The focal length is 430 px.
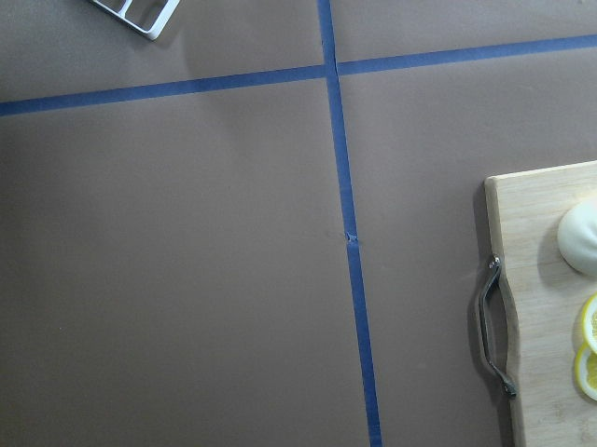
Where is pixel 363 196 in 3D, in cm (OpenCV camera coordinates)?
(5.1, -2.4, 34.2)

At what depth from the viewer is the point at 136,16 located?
32.7 cm

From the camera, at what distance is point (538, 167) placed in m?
0.346

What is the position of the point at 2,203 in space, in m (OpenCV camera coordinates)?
(-0.226, -0.017, 0.330)

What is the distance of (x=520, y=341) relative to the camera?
0.336 metres

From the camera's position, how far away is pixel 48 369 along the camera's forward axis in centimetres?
33.7

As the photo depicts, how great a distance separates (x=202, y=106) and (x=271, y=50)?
0.068 m

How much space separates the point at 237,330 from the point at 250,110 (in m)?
0.172

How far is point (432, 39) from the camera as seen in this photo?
1.110 ft

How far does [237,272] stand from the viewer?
34.0 centimetres

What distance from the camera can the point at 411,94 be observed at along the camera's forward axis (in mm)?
340

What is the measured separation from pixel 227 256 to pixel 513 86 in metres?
0.263

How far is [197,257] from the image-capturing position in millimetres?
339

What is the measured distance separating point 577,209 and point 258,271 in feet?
0.811

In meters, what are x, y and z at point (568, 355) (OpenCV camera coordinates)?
(0.209, 0.101, 0.336)

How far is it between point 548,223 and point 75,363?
15.04 inches

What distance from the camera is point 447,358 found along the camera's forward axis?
351 millimetres

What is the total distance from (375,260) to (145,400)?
0.213 meters
